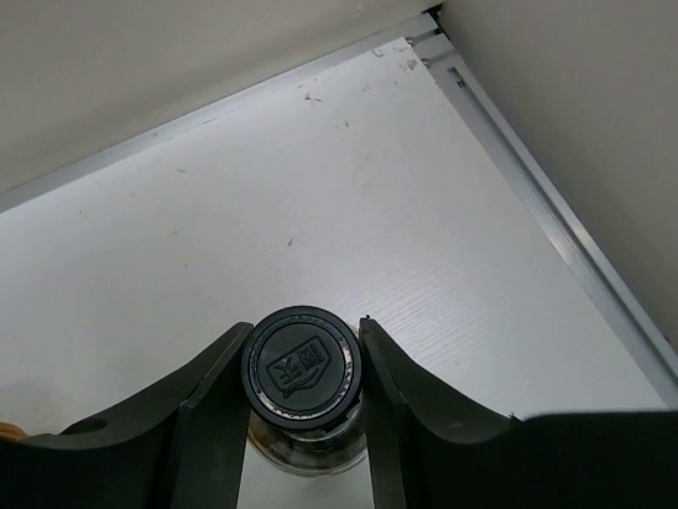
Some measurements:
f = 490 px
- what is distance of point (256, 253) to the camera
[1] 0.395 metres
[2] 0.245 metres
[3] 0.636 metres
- 1
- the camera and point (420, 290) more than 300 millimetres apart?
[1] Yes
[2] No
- 1
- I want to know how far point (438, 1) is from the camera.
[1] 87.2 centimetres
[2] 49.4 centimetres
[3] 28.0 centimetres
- 2
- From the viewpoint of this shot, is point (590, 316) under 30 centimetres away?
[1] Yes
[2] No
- 2
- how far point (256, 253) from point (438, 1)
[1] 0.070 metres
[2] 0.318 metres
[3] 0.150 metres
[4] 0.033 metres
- 2
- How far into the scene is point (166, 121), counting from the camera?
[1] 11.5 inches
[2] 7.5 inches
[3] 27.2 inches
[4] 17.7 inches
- 4
